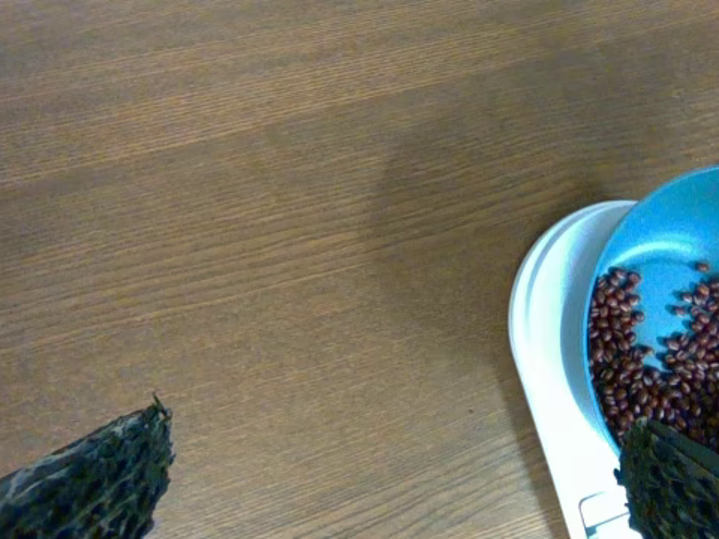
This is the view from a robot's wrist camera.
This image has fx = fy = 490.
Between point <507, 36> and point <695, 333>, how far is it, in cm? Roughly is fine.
23 centimetres.

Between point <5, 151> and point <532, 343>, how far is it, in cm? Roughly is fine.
34 centimetres.

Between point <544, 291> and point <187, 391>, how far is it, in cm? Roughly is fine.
22 centimetres.

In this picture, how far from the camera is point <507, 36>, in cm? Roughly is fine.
33 centimetres.

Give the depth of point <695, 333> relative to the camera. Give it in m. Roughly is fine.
0.26 metres.

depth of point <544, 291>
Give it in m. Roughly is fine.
0.27 metres.

